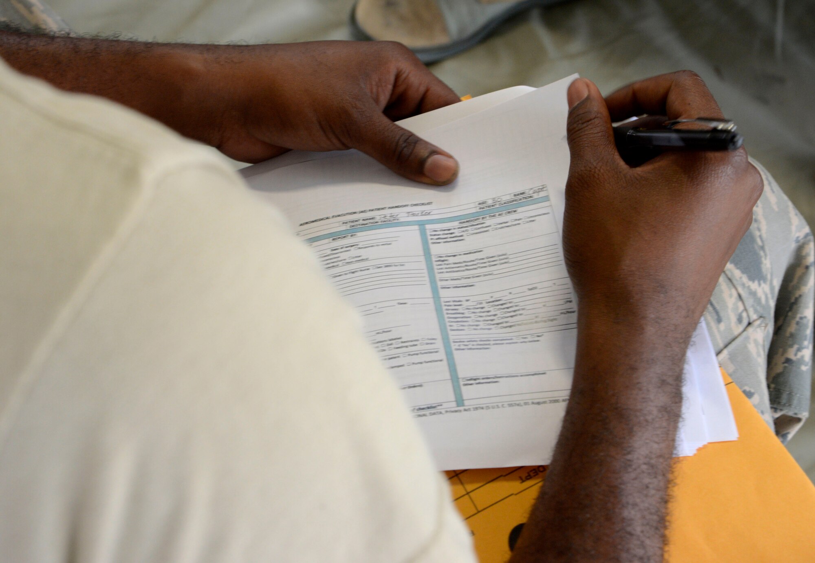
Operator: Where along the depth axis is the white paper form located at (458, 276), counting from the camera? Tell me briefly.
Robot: Approximately 443 millimetres.
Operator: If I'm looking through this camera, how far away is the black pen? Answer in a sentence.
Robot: I'd estimate 375 millimetres.
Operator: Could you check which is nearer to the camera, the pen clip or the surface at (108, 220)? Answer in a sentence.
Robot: It's the surface at (108, 220).
